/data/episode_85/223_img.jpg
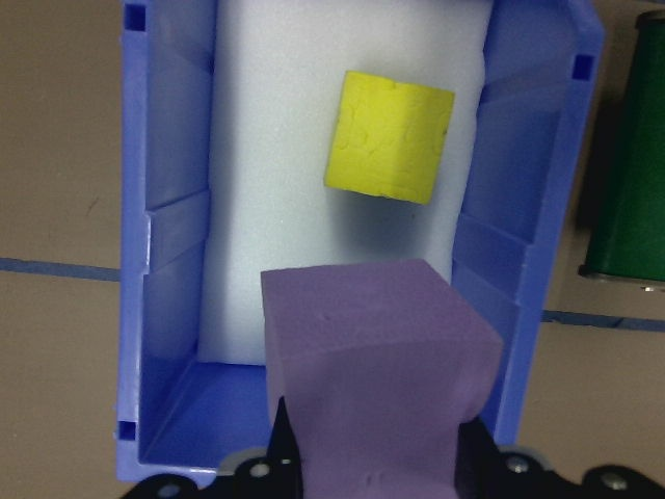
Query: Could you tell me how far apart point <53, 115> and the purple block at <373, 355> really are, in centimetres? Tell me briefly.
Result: Approximately 32.5 centimeters.
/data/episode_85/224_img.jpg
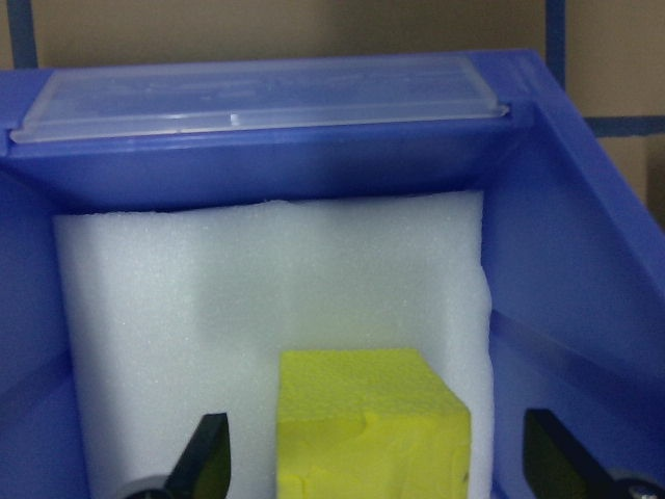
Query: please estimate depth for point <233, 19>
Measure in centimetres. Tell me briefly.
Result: The camera is 21.3 centimeters from point <233, 19>.
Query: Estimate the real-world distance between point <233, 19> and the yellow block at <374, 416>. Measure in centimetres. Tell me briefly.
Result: Best guess: 17.7 centimeters.
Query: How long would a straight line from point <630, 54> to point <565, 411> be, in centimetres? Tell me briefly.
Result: My estimate is 17.9 centimeters.
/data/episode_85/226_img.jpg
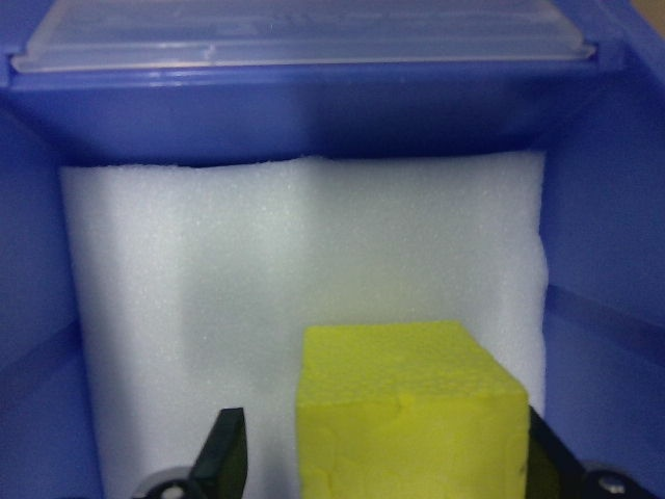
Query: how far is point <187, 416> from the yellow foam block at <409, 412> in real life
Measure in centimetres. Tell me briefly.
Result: My estimate is 9.4 centimeters.
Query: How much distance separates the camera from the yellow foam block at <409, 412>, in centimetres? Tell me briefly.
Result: The depth is 12.2 centimeters.
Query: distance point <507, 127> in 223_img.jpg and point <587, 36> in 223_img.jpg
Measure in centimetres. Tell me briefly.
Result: Roughly 6.9 centimeters in a straight line.
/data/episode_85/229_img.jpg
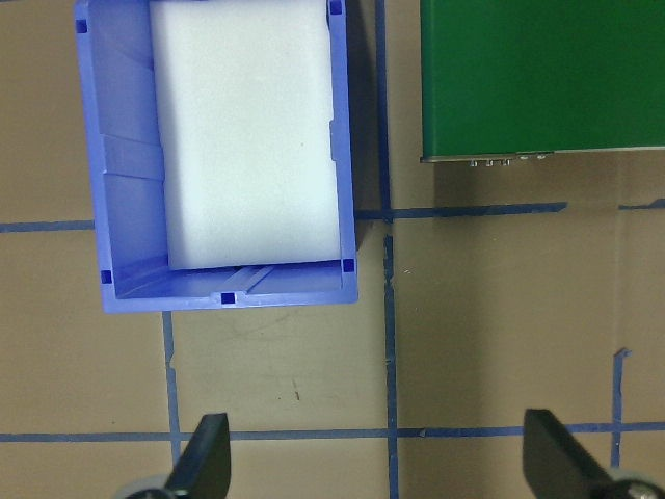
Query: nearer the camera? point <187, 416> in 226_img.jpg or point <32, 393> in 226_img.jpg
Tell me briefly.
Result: Pretty sure it's point <32, 393> in 226_img.jpg.
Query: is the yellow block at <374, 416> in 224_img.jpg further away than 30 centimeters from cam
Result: no
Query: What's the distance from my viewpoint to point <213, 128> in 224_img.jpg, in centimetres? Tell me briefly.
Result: The camera is 15.3 centimeters from point <213, 128> in 224_img.jpg.
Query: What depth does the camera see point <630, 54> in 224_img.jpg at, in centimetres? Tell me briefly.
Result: 23.3 centimeters from the camera.
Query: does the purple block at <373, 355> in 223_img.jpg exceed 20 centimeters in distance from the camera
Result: no
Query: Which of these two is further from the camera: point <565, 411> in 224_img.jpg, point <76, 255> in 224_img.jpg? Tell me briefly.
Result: My answer is point <76, 255> in 224_img.jpg.
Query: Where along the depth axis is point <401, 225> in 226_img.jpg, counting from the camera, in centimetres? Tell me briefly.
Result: 17.7 centimeters.
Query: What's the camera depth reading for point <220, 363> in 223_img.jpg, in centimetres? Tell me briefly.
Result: It's 34.8 centimeters away.
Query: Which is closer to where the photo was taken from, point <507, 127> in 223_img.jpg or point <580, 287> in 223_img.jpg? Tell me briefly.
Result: It looks like point <507, 127> in 223_img.jpg is nearer.
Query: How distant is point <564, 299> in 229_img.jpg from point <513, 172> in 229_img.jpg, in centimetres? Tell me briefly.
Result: Close to 14.4 centimeters.
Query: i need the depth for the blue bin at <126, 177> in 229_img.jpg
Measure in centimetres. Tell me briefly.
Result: 40.3 centimeters or so.
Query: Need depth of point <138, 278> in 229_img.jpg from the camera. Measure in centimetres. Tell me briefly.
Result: The camera is 41.6 centimeters from point <138, 278> in 229_img.jpg.
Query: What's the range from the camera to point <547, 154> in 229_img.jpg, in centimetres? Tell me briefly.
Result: That's 42.2 centimeters.
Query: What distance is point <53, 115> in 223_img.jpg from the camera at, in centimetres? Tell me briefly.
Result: I'd say 33.7 centimeters.
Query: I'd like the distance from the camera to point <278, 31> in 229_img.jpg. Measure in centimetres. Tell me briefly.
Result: About 45.6 centimeters.
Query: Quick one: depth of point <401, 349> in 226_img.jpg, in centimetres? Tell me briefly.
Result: I'd say 15.6 centimeters.
